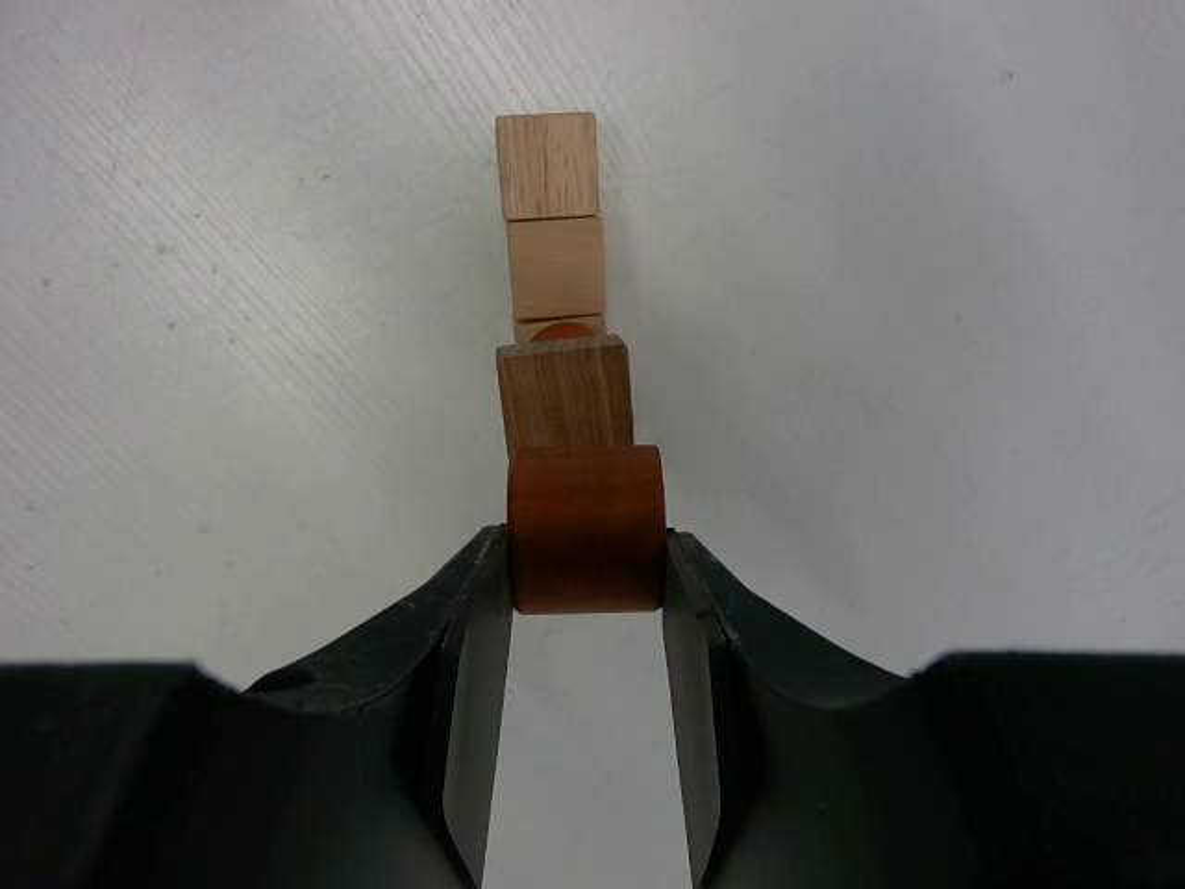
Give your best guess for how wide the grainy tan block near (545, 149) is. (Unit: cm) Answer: 2.9
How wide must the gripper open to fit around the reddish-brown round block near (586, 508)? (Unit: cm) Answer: 2.9
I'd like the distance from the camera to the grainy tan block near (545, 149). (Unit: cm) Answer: 21.5
